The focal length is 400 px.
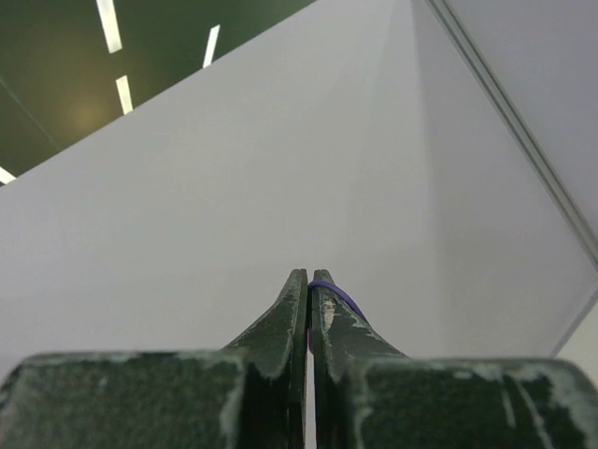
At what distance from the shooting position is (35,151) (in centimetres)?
233.3

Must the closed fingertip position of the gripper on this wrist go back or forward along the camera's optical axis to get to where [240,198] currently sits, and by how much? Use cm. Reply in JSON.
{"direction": "forward", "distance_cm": 59.0}

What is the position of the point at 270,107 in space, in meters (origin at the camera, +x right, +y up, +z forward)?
(-0.053, 0.223, 0.772)

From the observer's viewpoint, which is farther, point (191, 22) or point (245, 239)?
point (191, 22)

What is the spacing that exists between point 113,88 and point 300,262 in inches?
84.33

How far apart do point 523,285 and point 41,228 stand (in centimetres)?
97.1

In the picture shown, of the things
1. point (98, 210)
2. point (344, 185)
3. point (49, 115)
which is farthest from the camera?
point (49, 115)

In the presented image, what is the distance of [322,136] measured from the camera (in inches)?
31.46

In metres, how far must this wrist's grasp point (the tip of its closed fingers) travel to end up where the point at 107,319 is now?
0.612

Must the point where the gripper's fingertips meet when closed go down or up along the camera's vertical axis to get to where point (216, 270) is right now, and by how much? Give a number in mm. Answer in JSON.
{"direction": "down", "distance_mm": 62}

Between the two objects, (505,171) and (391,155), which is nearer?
(391,155)

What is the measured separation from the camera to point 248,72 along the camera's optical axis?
0.766 m

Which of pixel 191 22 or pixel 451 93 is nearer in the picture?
pixel 451 93

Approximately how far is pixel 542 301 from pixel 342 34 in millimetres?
758

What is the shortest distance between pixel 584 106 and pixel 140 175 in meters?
0.869

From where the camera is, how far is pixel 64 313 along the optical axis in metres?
0.643

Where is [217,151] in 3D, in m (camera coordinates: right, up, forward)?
(-0.147, 0.132, 0.736)

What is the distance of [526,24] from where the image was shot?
0.784 metres

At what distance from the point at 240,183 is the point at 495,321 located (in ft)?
2.071

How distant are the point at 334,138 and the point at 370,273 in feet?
0.911

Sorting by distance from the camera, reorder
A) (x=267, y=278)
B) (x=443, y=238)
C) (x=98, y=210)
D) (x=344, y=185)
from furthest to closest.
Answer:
(x=443, y=238)
(x=344, y=185)
(x=267, y=278)
(x=98, y=210)

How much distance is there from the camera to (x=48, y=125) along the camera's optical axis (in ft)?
7.476

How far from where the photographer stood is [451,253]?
0.861 meters

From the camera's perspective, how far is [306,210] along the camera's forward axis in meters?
0.774

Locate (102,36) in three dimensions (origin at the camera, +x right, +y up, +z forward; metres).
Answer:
(-1.148, 1.101, 2.398)

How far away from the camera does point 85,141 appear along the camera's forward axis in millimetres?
675

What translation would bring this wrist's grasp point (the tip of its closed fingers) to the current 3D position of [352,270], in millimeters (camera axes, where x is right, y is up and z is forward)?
(101, -72, 640)
